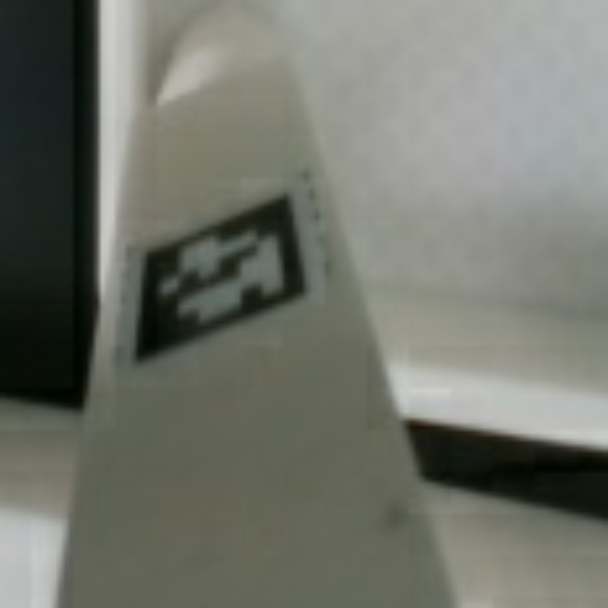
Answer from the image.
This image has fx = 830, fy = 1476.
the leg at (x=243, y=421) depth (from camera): 0.085 m
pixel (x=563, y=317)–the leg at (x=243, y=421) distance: 0.135 m
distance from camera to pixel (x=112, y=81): 0.158 m
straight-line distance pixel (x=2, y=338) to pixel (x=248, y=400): 0.129 m
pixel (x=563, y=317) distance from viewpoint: 0.201 m
